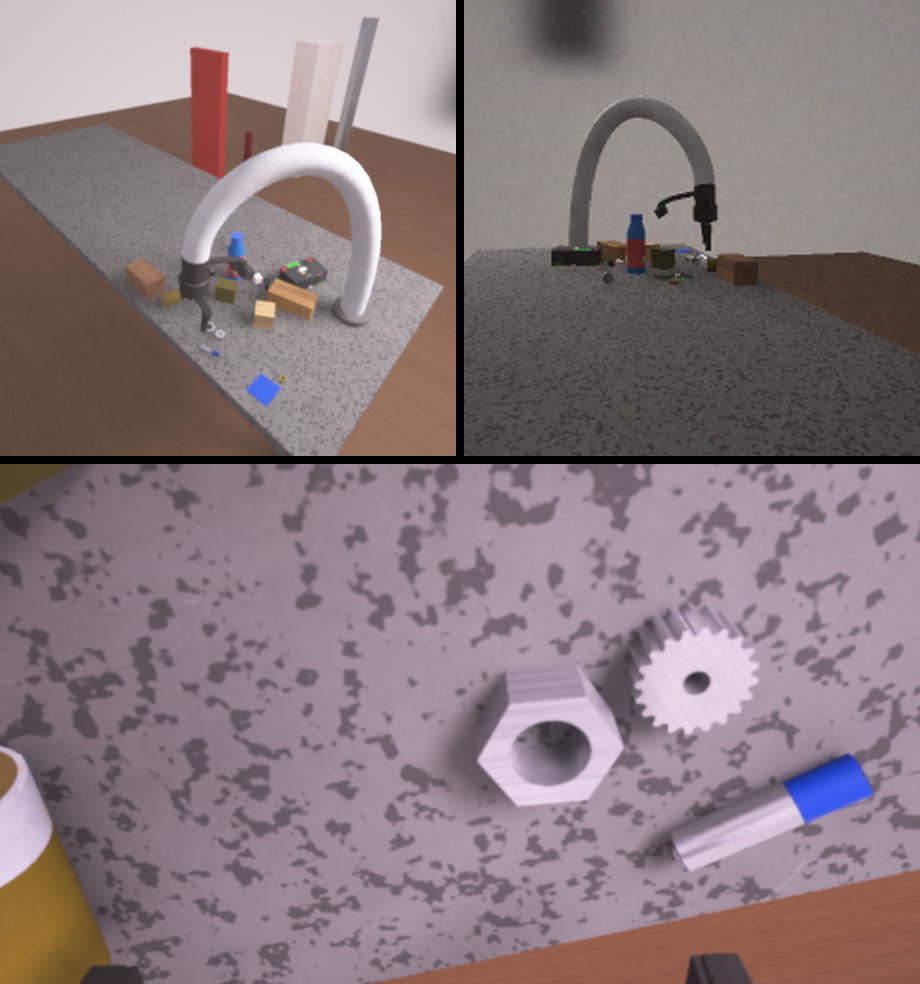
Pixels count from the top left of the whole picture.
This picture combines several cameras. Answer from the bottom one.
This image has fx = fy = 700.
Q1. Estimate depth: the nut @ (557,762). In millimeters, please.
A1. 152 mm

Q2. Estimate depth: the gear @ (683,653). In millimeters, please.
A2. 132 mm

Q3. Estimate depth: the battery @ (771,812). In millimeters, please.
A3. 157 mm

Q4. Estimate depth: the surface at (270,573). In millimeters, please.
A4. 134 mm

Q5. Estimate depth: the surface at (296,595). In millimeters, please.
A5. 136 mm

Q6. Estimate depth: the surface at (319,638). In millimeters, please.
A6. 141 mm

